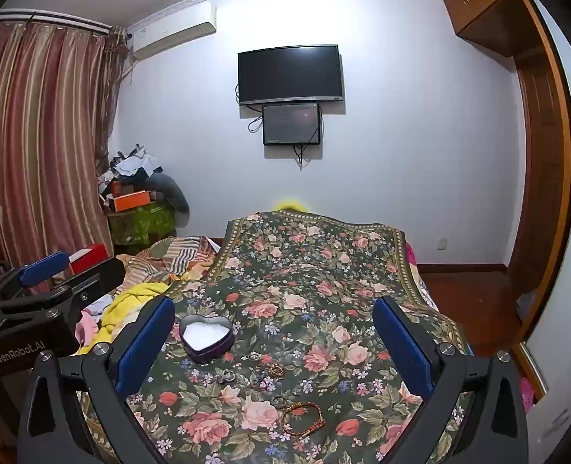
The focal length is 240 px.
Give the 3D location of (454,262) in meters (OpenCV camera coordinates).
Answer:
(1.469, 0.259, 1.645)

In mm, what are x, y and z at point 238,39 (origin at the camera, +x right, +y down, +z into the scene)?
(-345, -1520, 1370)

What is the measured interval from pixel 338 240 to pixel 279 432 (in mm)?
760

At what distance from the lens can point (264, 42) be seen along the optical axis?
135.5 cm

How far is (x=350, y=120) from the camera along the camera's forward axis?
1.47m

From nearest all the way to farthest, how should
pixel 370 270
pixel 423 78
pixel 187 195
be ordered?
pixel 370 270, pixel 423 78, pixel 187 195

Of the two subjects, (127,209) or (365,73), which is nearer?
(365,73)

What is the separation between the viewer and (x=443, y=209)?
1.53m

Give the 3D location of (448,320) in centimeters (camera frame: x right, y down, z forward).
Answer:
(37.0, 19.6, 40.8)

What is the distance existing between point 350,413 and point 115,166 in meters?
2.01

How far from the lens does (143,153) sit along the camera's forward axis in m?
1.55

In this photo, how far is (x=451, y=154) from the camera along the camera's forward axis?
138.1 cm

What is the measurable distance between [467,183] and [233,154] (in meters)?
1.86

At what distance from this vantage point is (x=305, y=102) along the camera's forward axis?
1.44 m

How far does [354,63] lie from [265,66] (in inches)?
25.06

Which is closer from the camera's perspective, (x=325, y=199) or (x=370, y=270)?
(x=370, y=270)

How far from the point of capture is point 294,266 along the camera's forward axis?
29.81 inches

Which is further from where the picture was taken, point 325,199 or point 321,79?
point 325,199

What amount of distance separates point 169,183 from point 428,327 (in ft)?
6.02

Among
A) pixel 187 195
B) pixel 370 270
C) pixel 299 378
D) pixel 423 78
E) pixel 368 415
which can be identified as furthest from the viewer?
pixel 187 195

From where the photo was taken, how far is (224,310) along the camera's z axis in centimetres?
46.9

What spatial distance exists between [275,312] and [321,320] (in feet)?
0.31

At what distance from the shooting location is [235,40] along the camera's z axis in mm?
1373
